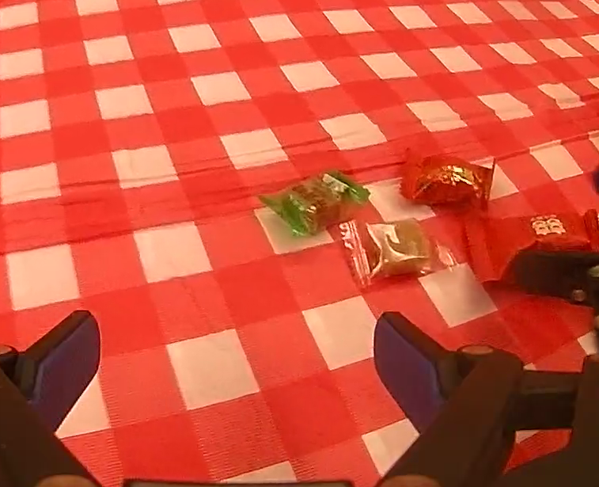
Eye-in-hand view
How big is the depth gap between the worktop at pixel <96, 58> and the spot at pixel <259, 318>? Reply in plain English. 94 mm more distance.
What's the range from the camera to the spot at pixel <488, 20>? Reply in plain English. I'd estimate 419 mm.
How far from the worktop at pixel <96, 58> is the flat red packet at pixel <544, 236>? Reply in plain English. roughly 262 mm
